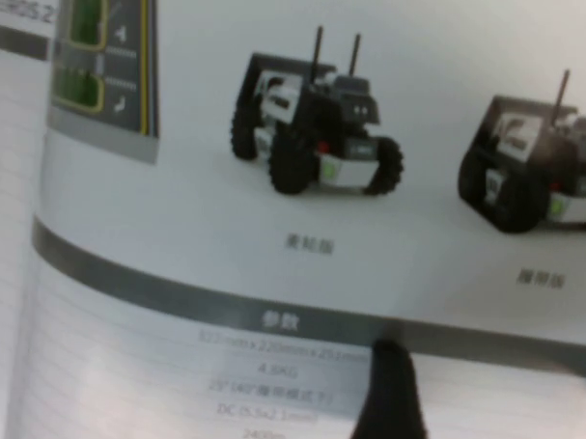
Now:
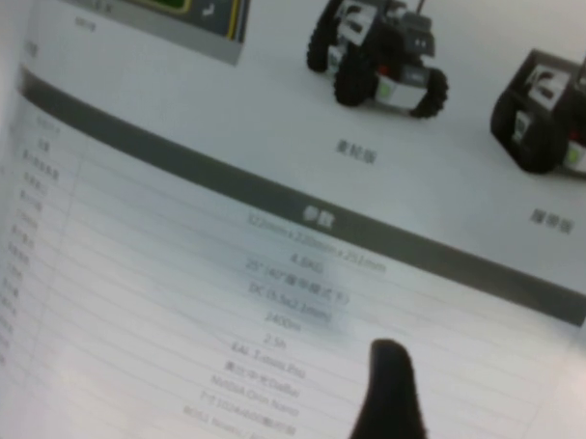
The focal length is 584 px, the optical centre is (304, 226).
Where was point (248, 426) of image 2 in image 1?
out of view
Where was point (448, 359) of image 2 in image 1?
out of view
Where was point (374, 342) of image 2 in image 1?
on the gripper
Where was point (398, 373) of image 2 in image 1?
on the gripper
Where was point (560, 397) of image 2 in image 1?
out of view
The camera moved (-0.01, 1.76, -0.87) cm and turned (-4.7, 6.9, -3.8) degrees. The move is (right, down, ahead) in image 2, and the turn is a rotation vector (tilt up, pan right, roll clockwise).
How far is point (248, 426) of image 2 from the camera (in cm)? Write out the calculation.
Same point in image 1: out of view, so can't triangulate
Depth ≈ 16.1 cm
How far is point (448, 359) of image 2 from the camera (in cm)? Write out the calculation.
Same point in image 1: out of view, so can't triangulate
Depth ≈ 14.9 cm
